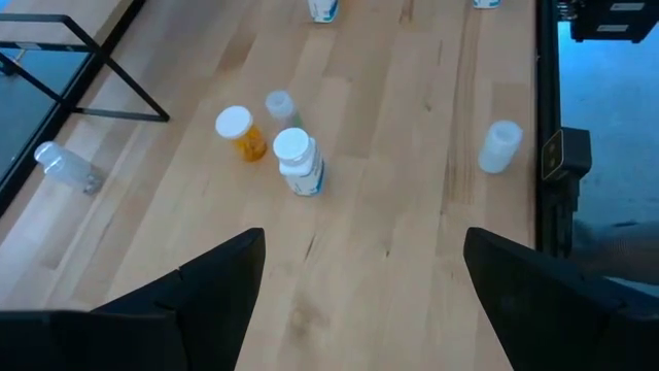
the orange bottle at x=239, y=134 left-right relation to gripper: left
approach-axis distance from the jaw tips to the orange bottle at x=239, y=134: 300 mm
